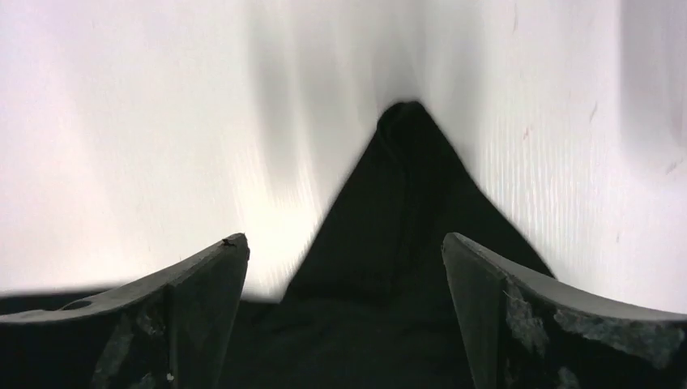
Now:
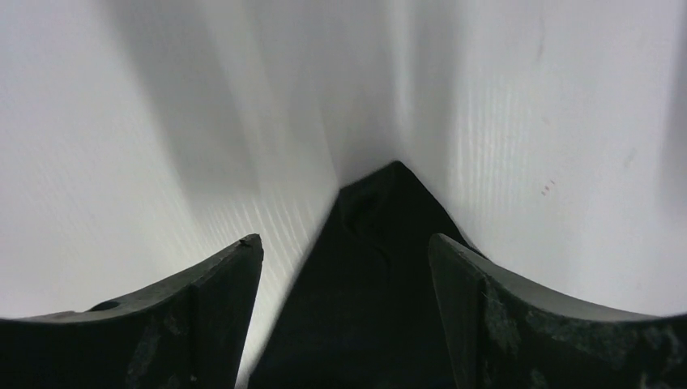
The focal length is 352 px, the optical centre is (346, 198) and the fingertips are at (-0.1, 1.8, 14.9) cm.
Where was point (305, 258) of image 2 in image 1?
[332, 202]
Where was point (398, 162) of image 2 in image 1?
[417, 103]
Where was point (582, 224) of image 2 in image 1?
[559, 169]
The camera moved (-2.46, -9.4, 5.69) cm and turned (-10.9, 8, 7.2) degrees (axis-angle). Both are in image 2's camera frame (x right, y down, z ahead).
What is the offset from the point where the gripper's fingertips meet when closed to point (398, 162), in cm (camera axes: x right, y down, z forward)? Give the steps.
Match in image 1: (417, 103)
Lens distortion: small
Without the rotation = (417, 103) rotated by (10.9, -8, -7.2) degrees = (353, 23)
Disparity in y = 23 − 162 = -139 px
Pixels from centre = 23 − 198 = -175 px
Depth = (focal length × move down − pixels from centre × move ahead) / disparity = (352 × (-9.4) − (-175) × 5.69) / (-139) = (-3308.8 − (-995.75)) / (-139) = -2313.05 / (-139) = 16.6 cm
Right of the camera = (x − centre x) × depth / focal length = (398 − 346) × 16.6 / 352 = 2.5 cm
Down from the camera = (y − centre y) × depth / focal length = (162 − 198) × 16.6 / 352 = -1.7 cm
From the fingertips = (right, down, depth) − fingertips = (2.5, -1.7, 16.6) − (-0.1, 1.8, 14.9) = (2.6, -3.5, 1.7) cm
Between the fingers? no
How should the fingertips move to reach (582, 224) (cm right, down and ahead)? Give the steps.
Match in image 1: (559, 169)
Lens distortion: small
Without the rotation = (559, 169) rotated by (10.9, -8, -7.2) degrees = (494, 81)
Disparity in y = 81 − 224 = -143 px
Pixels from centre = 81 − 198 = -117 px
Depth = (focal length × move down − pixels from centre × move ahead) / disparity = (352 × (-9.4) − (-117) × 5.69) / (-143) = (-3308.8 − (-665.73)) / (-143) = -2643.07 / (-143) = 18.5 cm
Right of the camera ≈ 12.6 cm
Down from the camera ≈ 1.4 cm
From the fingertips = (right, down, depth) − fingertips = (12.6, 1.4, 18.5) − (-0.1, 1.8, 14.9) = (12.7, -0.4, 3.6) cm
Between the fingers? no
